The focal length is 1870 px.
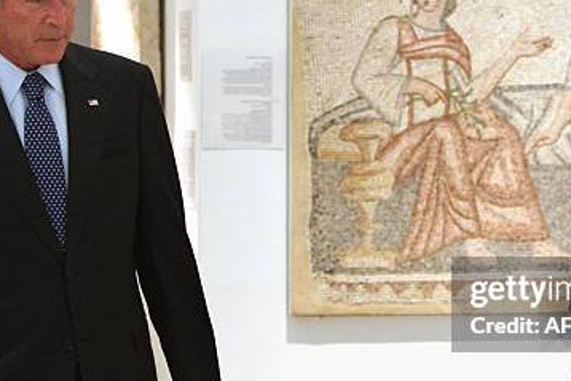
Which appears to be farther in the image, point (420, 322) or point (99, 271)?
point (420, 322)

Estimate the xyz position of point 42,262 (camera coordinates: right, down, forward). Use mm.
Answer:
(-515, 152, 3997)

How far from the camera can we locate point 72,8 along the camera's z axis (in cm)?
408

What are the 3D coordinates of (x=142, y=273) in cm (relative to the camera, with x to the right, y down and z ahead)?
(-32, 19, 420)

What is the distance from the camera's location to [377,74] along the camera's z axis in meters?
7.31

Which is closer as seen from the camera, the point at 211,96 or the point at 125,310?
the point at 125,310

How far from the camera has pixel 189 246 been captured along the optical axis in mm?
4215

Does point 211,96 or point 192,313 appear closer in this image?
point 192,313

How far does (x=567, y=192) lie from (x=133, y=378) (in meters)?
3.69

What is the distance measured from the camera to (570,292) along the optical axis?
6.17 m

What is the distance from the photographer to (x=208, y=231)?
722cm

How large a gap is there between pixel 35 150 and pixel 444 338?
3563 millimetres

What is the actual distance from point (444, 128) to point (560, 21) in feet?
2.10

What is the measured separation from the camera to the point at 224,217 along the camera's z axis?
7242 mm

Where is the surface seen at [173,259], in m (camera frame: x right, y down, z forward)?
(-0.25, 0.15, 4.15)

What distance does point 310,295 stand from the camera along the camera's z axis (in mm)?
7263

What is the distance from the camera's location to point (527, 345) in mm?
7414

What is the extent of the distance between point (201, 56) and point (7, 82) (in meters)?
3.09

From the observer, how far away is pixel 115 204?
4093 millimetres

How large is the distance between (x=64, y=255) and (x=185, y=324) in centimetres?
32

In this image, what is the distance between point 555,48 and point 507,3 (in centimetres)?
26
